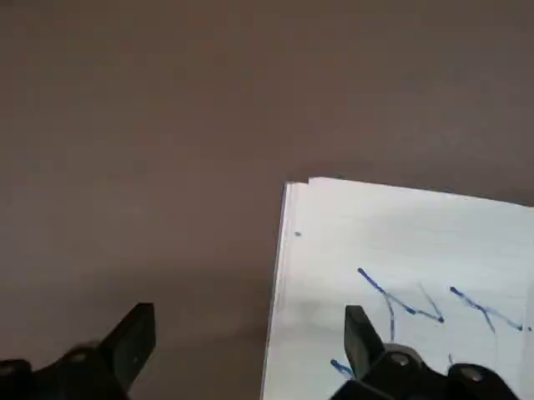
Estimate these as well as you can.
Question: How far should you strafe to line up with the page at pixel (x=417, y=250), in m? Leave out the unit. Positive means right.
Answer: 0.101

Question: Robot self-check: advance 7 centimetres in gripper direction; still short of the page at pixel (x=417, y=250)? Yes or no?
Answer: no

